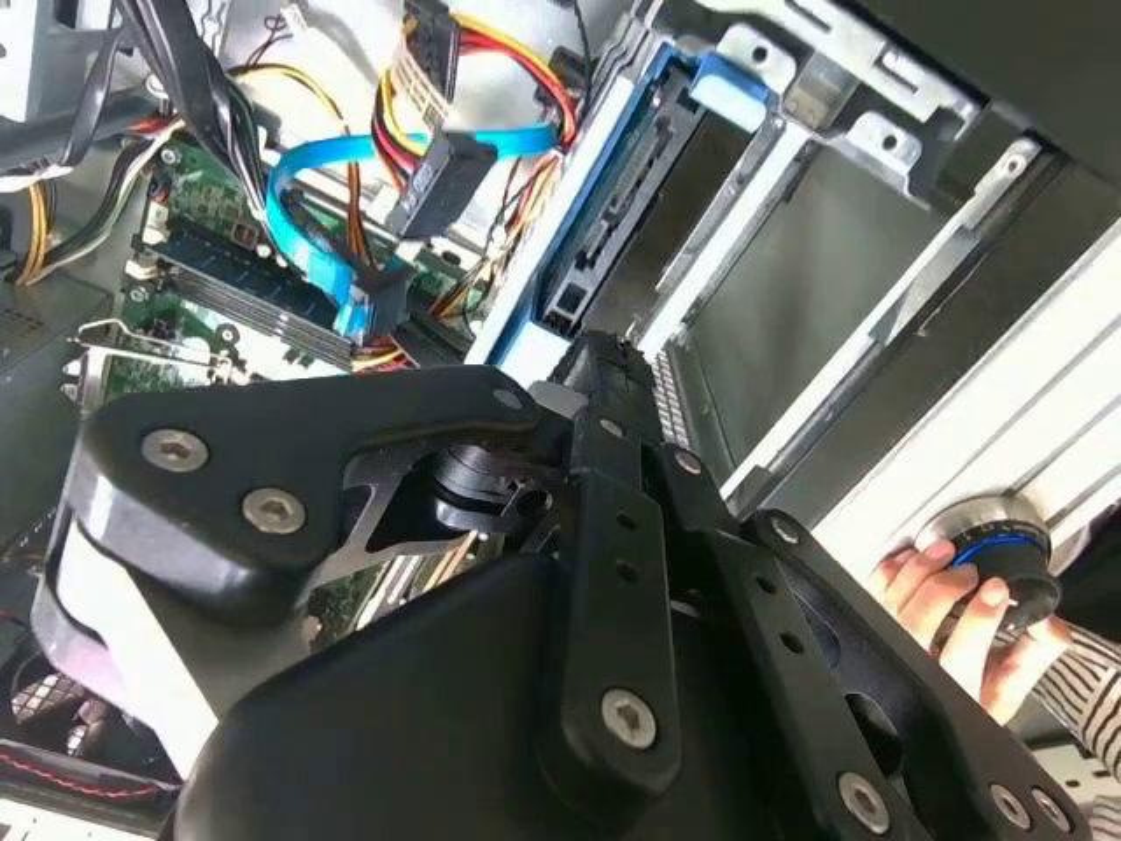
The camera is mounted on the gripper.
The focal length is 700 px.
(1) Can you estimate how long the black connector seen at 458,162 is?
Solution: 23 millimeters.
